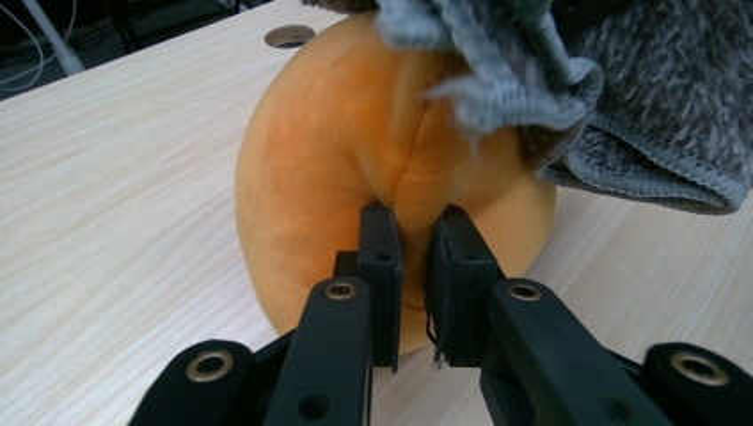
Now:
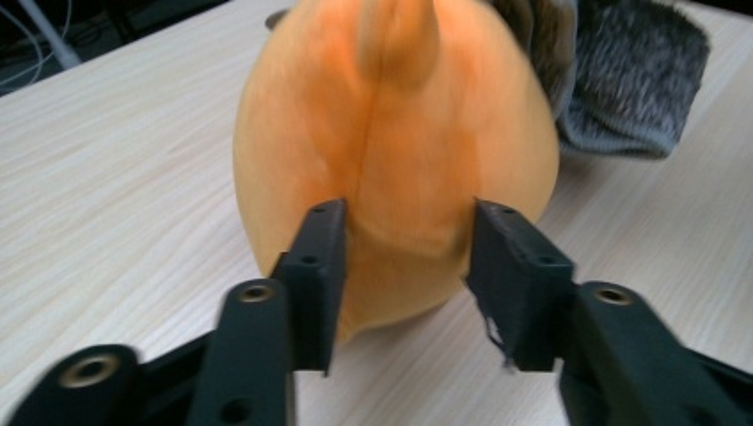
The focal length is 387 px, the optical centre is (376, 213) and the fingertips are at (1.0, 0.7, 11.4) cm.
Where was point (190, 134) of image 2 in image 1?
[186, 144]
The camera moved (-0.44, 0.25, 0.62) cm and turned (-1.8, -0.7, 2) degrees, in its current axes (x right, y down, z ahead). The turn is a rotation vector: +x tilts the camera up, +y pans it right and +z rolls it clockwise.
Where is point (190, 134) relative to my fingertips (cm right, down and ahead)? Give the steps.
In image 1: (186, 144)
Lens distortion: small
Without the rotation = (186, 144) rotated by (1.8, 0.7, -2) degrees = (188, 138)
Shift in y = 138 - 134 = 4 px, too small to triangulate
Depth by eye ≈ 26.9 cm
Right of the camera = (x - centre x) * depth / focal length = (190 - 376) * 26.9 / 387 = -12.9 cm
Down from the camera = (y - centre y) * depth / focal length = (134 - 213) * 26.9 / 387 = -5.5 cm
Offset = (right, down, depth) - fingertips = (-12.9, -5.5, 26.9) - (1.0, 0.7, 11.4) = (-13.9, -6.2, 15.5) cm
Is that point where the fingertips would close? no
